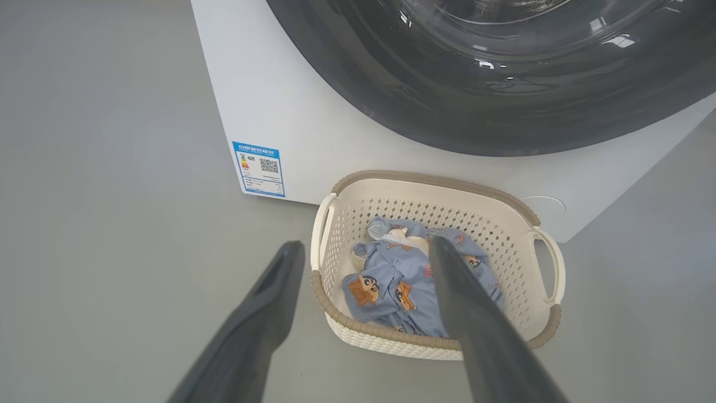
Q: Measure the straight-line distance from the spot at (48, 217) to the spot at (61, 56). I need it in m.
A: 0.480
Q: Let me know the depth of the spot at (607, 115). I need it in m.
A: 0.291
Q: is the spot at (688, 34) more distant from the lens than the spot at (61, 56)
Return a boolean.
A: False
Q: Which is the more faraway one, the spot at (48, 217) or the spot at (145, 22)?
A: spot at (145, 22)
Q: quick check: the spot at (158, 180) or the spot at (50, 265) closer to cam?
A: spot at (50, 265)
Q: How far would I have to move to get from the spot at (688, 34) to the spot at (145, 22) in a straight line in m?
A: 1.129
